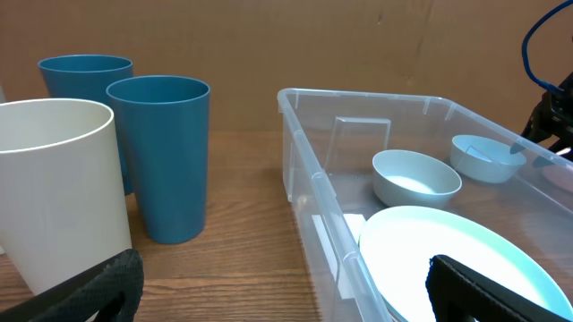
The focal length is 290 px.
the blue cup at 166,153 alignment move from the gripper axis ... left: 11.0 cm and down: 3.6 cm
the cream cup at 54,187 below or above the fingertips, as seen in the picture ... above
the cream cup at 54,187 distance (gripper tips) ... 15.5 cm
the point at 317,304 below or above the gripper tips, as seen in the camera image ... below
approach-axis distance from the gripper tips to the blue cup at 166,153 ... 16.7 cm
